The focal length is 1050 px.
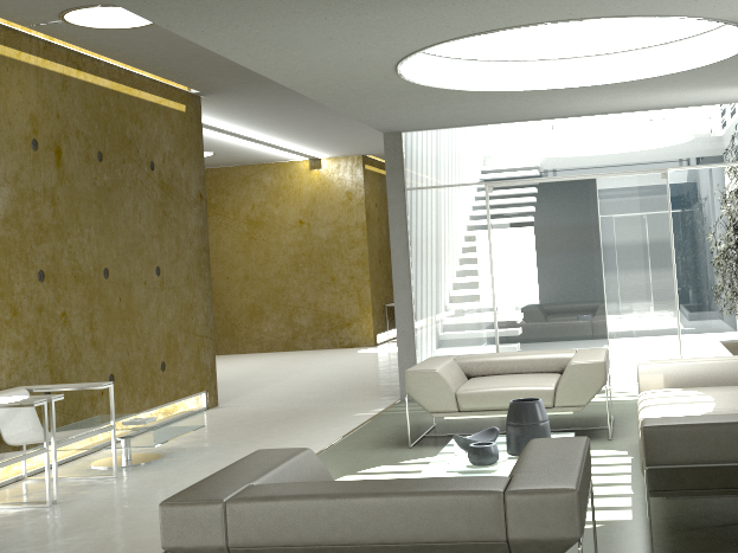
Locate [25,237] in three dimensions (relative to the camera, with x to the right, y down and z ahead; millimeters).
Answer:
(-2533, -297, 8010)

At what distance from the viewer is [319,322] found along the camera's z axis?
18292 mm

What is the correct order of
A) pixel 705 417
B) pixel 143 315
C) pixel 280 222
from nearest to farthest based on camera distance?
pixel 705 417 → pixel 143 315 → pixel 280 222

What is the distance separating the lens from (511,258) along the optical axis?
33.8 feet

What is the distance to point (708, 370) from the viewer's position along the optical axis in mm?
6866

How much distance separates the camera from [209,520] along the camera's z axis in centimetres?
377

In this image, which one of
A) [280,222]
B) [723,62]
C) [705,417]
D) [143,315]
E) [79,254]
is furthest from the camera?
[280,222]

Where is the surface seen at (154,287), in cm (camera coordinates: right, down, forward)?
(-199, 9, 1005)

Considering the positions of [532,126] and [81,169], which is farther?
[532,126]

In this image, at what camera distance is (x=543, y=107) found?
30.9 ft

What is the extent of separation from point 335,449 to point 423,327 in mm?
2763

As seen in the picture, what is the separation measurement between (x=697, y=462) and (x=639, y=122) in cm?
607

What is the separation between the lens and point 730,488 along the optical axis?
182 inches

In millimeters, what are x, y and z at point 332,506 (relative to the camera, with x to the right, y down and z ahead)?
(-121, 781, 3656)

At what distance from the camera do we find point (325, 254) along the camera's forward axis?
59.9 ft

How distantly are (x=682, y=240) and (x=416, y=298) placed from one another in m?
6.82

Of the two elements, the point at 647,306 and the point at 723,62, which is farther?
the point at 647,306

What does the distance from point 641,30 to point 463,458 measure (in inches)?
139

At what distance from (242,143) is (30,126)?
7.57 meters

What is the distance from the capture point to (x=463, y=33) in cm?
617

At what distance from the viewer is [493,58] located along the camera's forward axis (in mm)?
8253

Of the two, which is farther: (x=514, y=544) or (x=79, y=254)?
(x=79, y=254)

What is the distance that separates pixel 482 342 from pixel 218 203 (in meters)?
9.29
